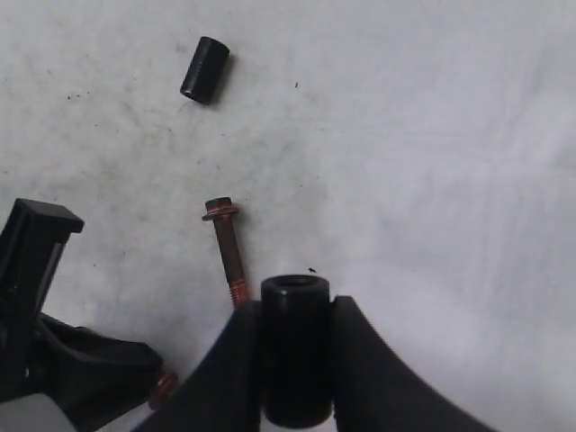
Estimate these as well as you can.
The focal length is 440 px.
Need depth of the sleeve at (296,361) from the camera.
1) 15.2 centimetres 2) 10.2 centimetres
2

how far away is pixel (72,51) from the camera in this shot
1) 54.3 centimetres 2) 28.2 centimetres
2

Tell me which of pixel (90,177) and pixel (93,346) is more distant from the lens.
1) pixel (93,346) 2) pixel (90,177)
2

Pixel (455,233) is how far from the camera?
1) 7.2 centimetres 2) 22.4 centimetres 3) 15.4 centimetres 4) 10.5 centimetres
2

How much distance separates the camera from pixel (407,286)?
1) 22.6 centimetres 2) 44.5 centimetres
1

